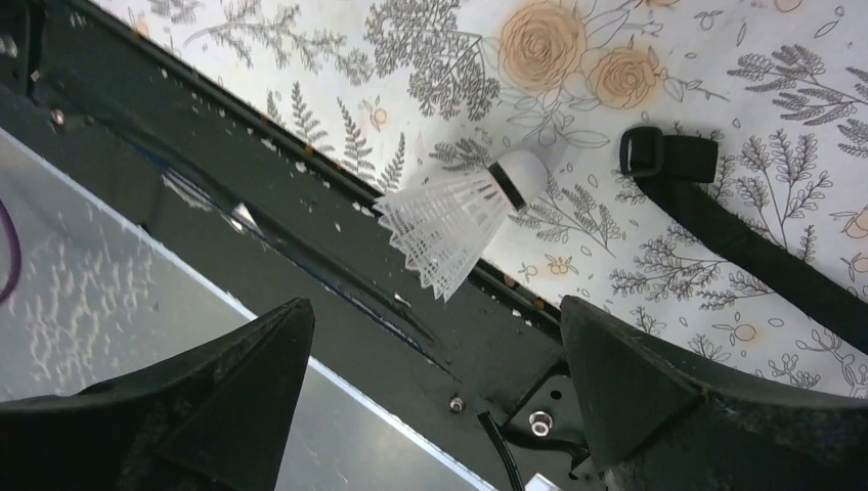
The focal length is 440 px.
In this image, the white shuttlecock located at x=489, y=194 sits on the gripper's right.
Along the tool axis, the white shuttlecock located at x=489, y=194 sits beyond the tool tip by 3.5 inches.
